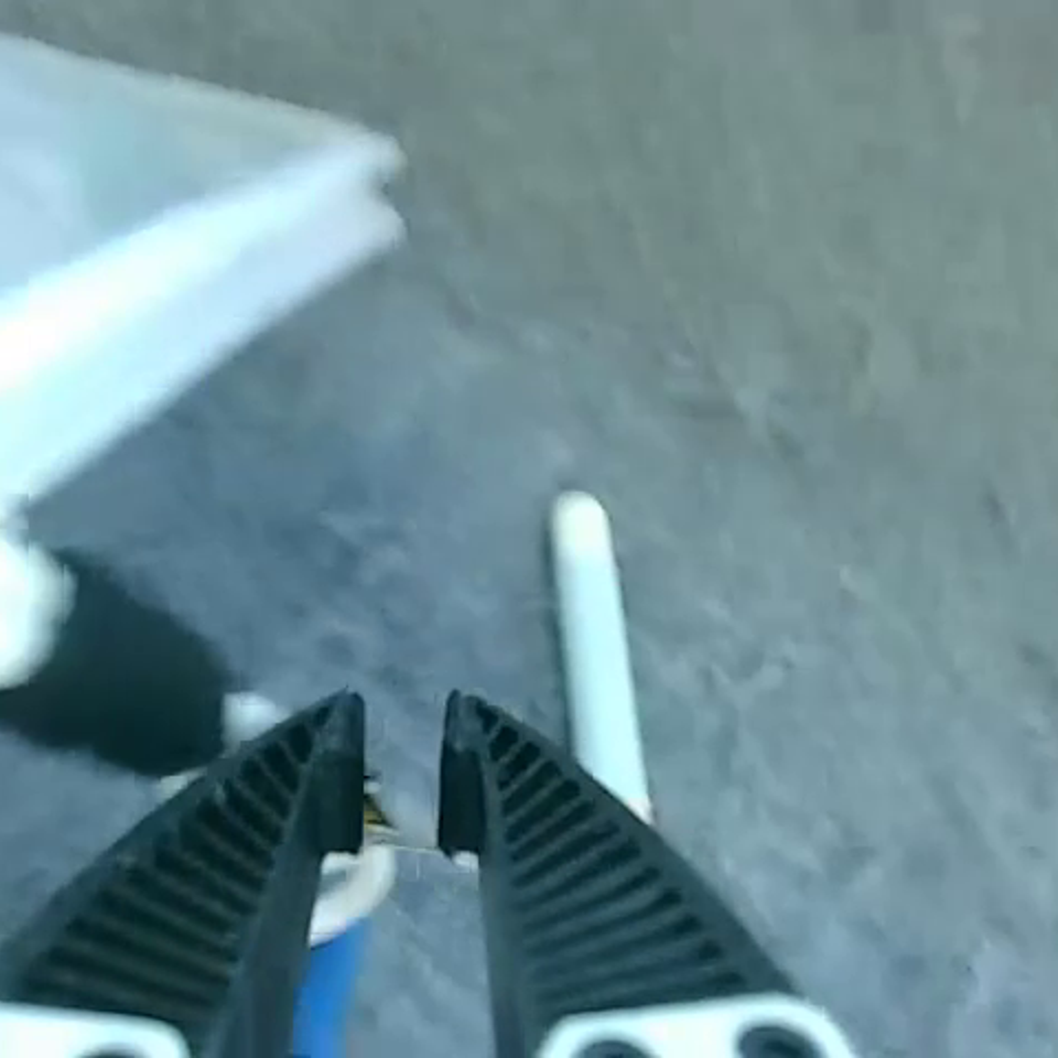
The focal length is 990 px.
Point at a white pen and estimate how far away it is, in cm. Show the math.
Location: (598, 638)
Edge pixels: (560, 664), (628, 655)
Span in pixels = sqrt((628 - 560)**2 + (664 - 655)**2) = 69 px
Actual span ~ 1.4 cm
Distance from the camera = focal length * actual span / span in pixels = 990 * 1.4 / 69 = 20.1 cm
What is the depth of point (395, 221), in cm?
25.0
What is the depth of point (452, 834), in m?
0.120
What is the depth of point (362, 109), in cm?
26.3
